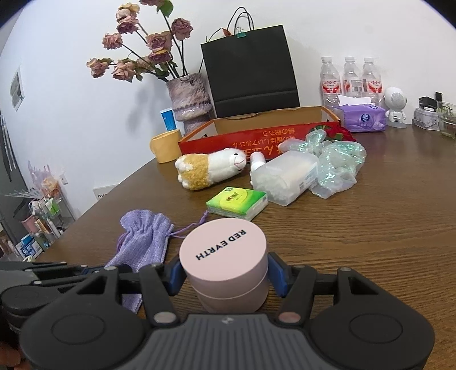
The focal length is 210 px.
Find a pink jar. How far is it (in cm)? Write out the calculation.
Pixel: (225, 265)
Endpoints: (182, 266), (268, 264)
Size in pixels = sqrt((268 - 182)**2 + (266 - 264)**2) = 86 px
Physical size ~ 4.7 cm
Distance = focal length * physical size / size in pixels = 210 * 4.7 / 86 = 11.5 cm
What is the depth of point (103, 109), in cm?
84.8
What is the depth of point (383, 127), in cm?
44.0
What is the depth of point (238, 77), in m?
0.527
